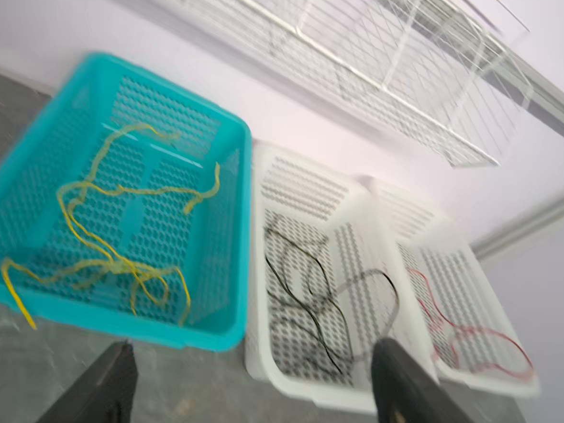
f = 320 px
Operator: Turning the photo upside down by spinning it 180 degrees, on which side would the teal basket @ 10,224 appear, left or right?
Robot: right
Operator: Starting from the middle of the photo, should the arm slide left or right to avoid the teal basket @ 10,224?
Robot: right
